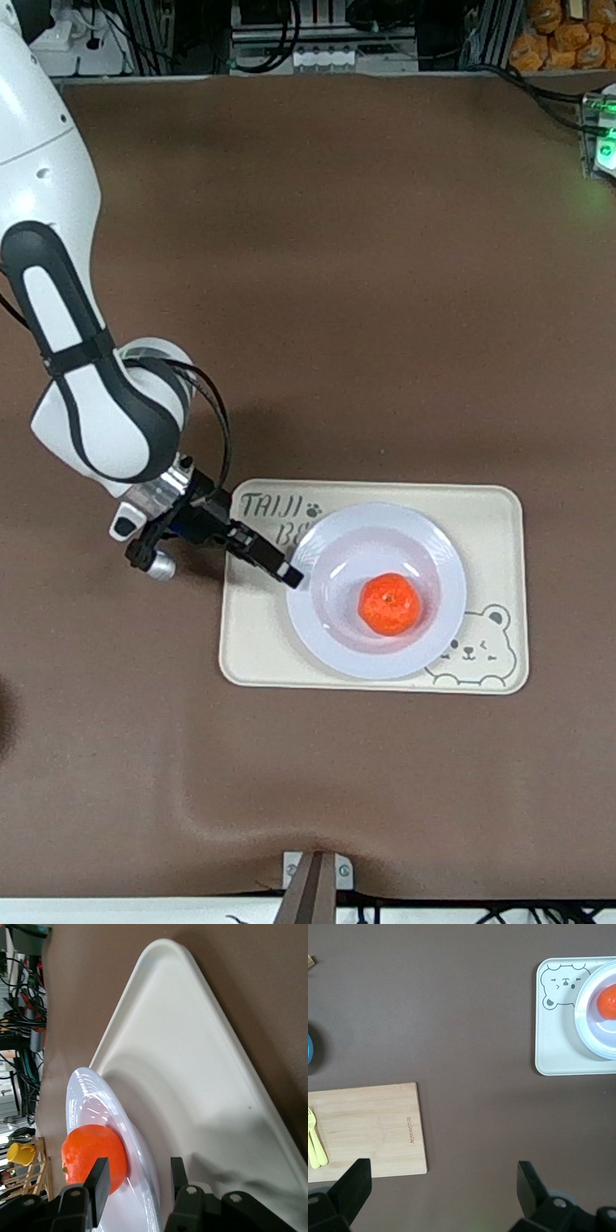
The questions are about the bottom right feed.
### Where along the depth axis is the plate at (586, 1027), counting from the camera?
23.1 in.

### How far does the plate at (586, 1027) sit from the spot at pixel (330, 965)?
24.2 in.

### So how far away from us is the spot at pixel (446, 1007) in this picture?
22.9 in.

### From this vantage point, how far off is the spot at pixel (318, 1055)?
23.6 in.

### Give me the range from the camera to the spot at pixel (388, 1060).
23.7 in.

